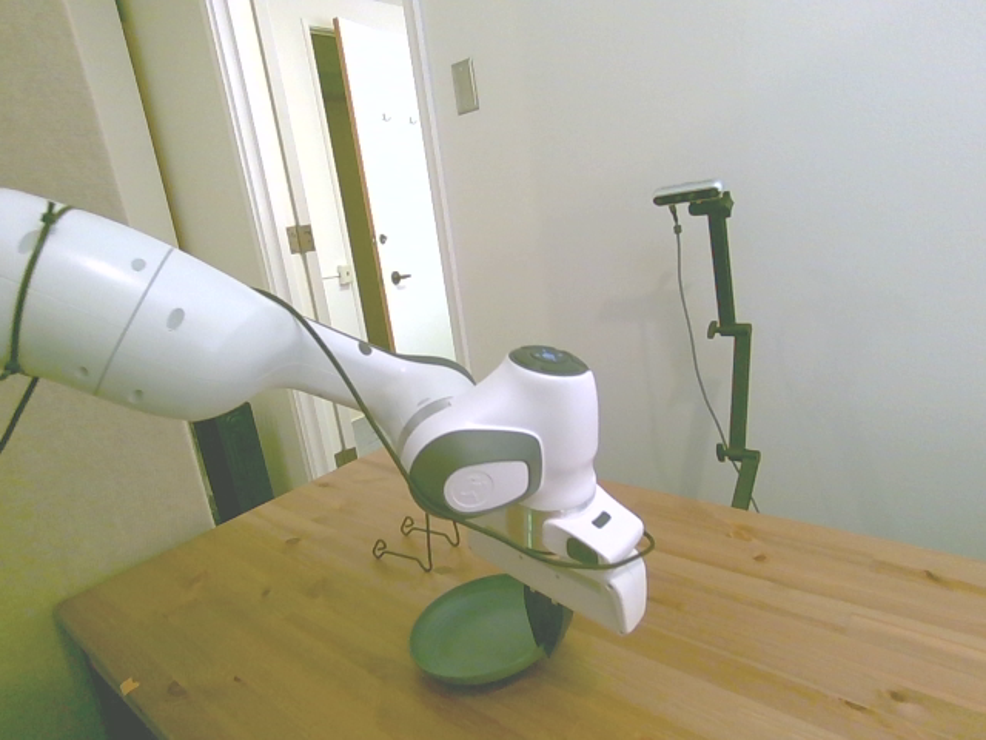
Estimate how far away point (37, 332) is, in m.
0.340
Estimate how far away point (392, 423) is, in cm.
53.3
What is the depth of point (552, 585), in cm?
58.0
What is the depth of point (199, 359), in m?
0.367
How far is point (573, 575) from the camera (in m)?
0.558
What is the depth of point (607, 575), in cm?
51.5
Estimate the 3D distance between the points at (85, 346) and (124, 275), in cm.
4.6
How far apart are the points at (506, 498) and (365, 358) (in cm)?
17.5
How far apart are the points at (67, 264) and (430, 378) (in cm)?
28.1
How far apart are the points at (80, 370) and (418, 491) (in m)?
0.237
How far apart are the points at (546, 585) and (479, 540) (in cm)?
8.6
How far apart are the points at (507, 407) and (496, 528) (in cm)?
18.8
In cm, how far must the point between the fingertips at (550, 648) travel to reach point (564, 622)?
5.0
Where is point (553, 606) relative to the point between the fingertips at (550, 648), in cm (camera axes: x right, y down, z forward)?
-0.1, -6.3, -4.5
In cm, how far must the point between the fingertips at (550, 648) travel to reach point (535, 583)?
10.3
